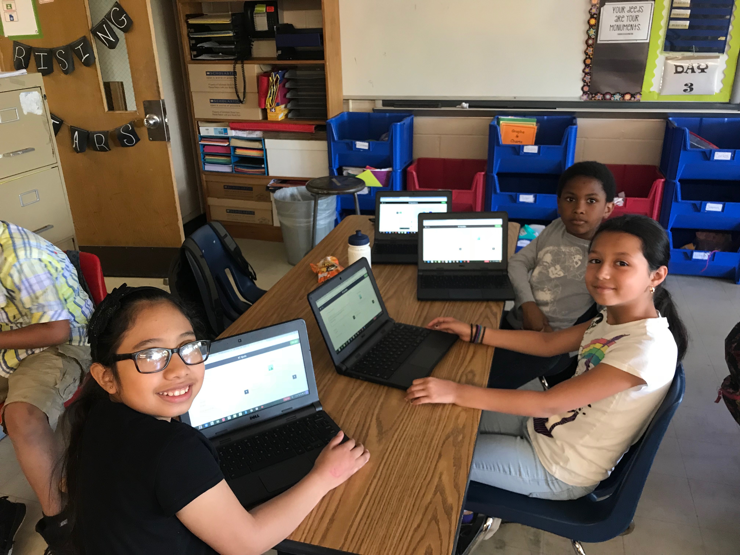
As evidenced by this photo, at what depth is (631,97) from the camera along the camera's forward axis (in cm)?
366

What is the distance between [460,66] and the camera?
3.85 m

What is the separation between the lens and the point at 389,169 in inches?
151

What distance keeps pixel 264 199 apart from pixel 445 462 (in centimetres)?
354

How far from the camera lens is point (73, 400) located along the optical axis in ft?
4.95

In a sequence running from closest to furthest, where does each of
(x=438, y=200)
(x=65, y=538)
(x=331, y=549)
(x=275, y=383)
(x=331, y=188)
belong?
(x=331, y=549)
(x=275, y=383)
(x=65, y=538)
(x=438, y=200)
(x=331, y=188)

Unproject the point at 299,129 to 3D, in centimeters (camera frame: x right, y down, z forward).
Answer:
(-52, -109, 409)

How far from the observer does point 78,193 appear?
3791 millimetres

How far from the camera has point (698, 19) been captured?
341cm

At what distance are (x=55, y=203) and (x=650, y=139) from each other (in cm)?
358

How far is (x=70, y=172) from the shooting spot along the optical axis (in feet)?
12.3

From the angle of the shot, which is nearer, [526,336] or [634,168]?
[526,336]

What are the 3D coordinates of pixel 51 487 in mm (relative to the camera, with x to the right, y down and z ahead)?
(-859, 565, 1507)

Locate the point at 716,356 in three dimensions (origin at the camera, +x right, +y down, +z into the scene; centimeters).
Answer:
(173, 39, 279)

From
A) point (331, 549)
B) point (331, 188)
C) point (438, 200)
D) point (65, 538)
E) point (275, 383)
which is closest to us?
point (331, 549)

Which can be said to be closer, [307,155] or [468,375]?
[468,375]

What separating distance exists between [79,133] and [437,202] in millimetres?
2557

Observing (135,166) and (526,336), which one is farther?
(135,166)

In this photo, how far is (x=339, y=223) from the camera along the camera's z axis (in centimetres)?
261

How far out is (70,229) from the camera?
2895mm

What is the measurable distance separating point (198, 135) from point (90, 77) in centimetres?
99

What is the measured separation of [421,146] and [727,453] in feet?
9.07

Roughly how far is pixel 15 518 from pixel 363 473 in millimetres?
1416
